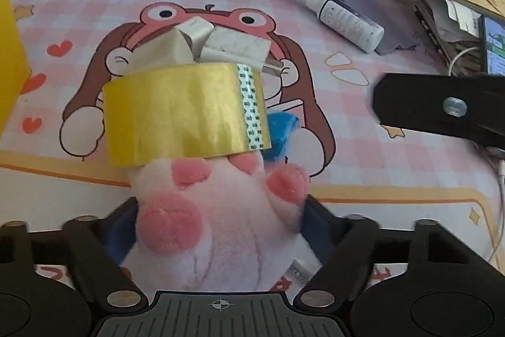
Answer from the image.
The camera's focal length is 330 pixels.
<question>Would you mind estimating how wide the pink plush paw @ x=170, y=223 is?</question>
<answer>~0.023 metres</answer>
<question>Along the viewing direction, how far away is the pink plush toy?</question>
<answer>~0.114 metres</answer>
